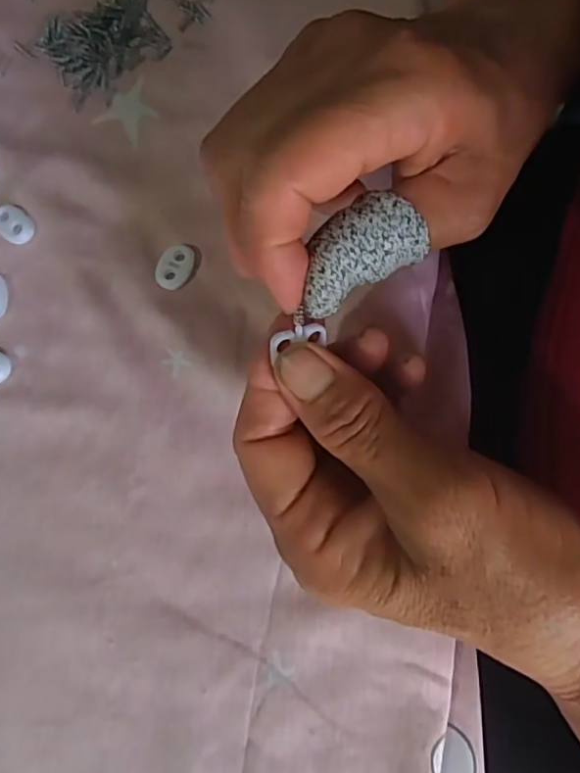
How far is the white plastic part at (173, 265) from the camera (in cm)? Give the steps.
Endpoints: (175, 244), (175, 290)
Real span ≈ 2.2 cm
Apparent span = 290 - 244 = 46 px
Focal length ≈ 580 px
Depth = focal length × real span / apparent span = 580 × 2.2 / 46 = 27.7 cm
